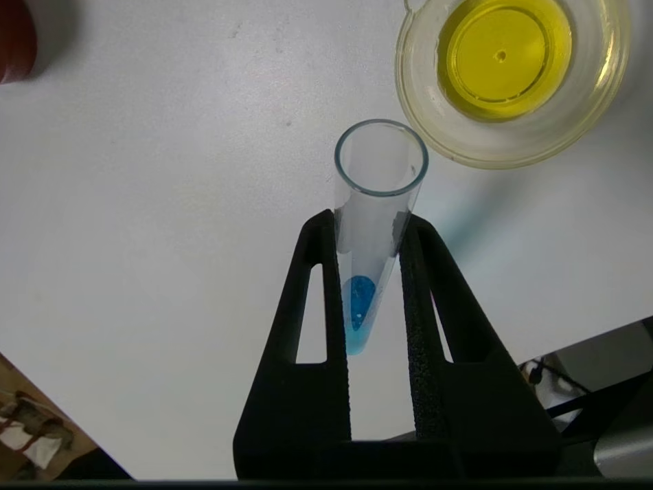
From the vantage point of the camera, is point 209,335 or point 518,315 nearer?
point 518,315

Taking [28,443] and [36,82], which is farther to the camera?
[28,443]

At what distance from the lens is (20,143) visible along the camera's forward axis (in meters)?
0.33

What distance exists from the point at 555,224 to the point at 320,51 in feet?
0.53

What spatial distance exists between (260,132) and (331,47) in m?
0.07

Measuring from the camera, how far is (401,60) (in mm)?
192

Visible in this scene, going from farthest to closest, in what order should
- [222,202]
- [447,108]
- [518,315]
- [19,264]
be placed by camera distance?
[19,264], [222,202], [518,315], [447,108]

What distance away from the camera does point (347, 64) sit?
238 mm

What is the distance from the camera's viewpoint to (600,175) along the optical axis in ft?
0.74

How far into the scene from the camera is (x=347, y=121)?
0.25m

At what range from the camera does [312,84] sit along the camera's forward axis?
0.813ft

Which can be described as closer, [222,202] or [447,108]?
[447,108]

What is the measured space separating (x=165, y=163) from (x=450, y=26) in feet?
0.65

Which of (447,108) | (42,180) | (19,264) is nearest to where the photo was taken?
(447,108)

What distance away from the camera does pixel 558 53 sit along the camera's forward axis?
0.21 meters

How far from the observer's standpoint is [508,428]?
6.9cm

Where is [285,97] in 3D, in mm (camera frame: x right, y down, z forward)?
(-24, -85, 255)

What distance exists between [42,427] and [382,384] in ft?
7.28

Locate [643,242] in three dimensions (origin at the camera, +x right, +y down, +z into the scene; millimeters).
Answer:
(169, -2, 233)

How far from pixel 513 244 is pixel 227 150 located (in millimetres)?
183

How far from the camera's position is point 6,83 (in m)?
0.29

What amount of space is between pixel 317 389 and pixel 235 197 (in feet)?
0.76

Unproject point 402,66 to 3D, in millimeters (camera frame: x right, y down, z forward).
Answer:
(33, -78, 192)
